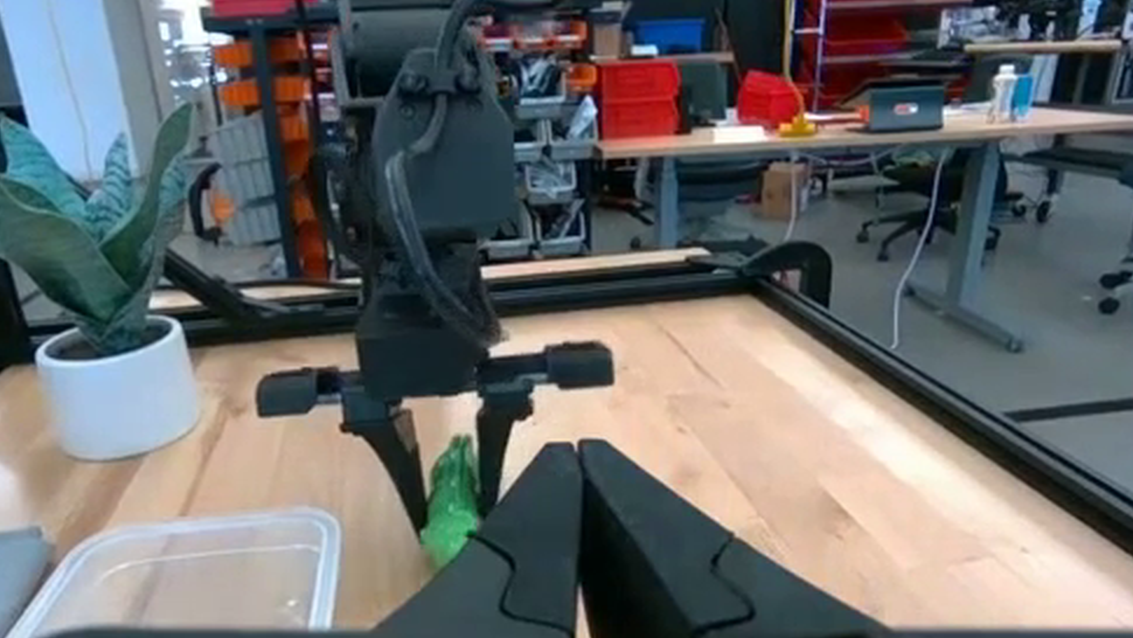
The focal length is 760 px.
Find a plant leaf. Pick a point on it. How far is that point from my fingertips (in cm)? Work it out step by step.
Where the fingertips would meet: pixel (572, 470), depth ≈ 10.9 cm
Plant leaf: pixel (129, 237), depth ≈ 48.2 cm
Ahead = object depth − fingertip depth = 48.2 − 10.9 = 37.3 cm
Right of the fingertips ≈ -24.7 cm
Down from the fingertips ≈ -8.5 cm
Total distance = √(ahead² + right² + down²) = √(37.3² + (-24.7)² + (-8.5)²) = 45.5 cm
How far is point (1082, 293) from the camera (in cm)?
292.9
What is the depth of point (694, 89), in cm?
290.5
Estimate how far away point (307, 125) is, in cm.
244.4
